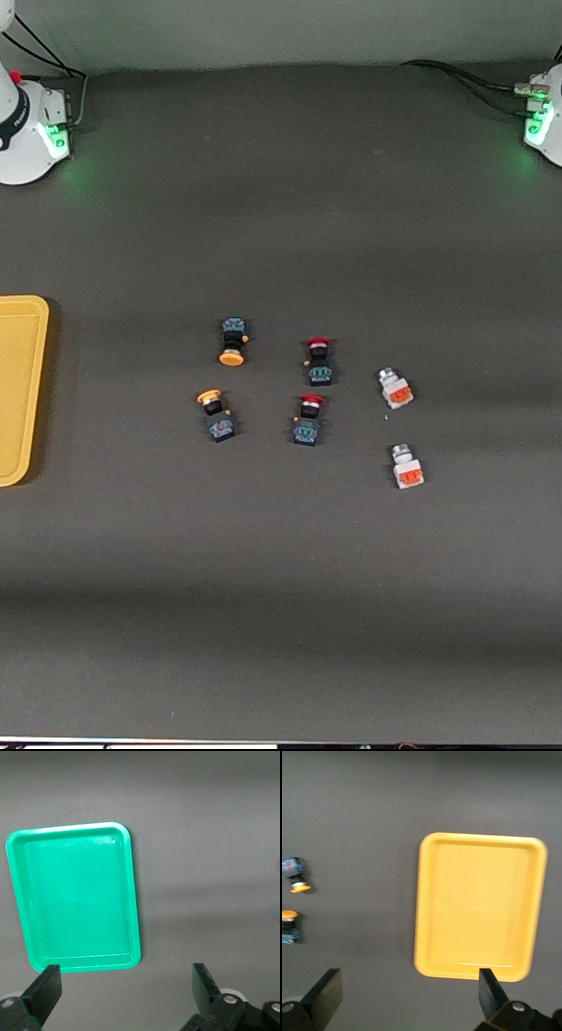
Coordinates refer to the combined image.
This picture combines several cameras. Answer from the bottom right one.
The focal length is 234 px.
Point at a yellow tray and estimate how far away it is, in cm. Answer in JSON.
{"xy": [480, 905], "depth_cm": 54.2}
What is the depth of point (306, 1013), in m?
0.110
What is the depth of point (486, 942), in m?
0.559
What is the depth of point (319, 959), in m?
0.593
